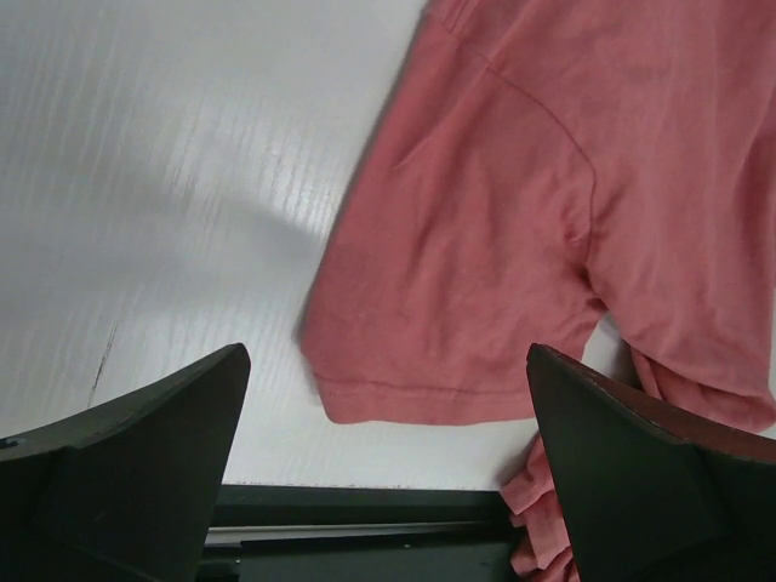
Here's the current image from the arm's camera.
Operator: Compute the lateral displacement of the cloth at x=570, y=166 from the center of the fingertips.
a: 0.10 m right
b: 0.10 m left
Robot: a: 0.10 m right
Operator: Along the gripper's axis, how far is the cloth ahead of the jaws?
a: 0.13 m
b: 0.06 m
c: 0.26 m
Robot: a: 0.13 m
